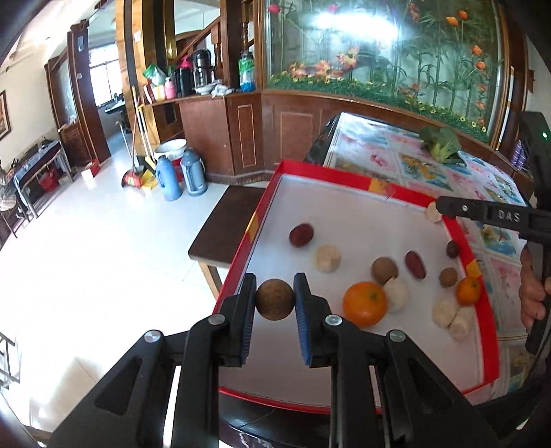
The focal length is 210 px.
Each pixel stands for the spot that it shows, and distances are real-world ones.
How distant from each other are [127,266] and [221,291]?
1311mm

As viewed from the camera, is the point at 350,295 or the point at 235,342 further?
the point at 350,295

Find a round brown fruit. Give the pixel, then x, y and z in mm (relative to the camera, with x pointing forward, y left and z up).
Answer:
(274,301), at (103, -1, -37)

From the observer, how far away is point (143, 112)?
1384 millimetres

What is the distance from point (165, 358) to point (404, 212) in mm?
296

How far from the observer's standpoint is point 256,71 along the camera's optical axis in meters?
1.116

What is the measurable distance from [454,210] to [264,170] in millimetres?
1565

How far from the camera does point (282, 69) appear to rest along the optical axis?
112.6cm

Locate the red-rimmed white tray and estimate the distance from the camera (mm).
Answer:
(262,210), 213 mm

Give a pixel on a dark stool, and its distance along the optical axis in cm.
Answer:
(227,224), 62.1 cm

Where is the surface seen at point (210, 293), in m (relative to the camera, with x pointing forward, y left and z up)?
(1.004, 0.317, -0.337)

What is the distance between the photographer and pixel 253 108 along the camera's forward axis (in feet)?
4.183

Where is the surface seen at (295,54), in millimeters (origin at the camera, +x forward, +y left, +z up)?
(1030, -145, 1120)

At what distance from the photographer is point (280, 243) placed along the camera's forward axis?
20.1 cm

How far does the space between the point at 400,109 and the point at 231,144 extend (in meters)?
1.175

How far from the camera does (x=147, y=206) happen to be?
1.499 metres

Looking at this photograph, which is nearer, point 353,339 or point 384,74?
point 353,339

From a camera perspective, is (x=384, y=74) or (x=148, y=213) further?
(x=148, y=213)

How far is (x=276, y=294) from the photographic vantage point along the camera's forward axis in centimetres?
10.4

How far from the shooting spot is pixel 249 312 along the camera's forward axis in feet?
0.290
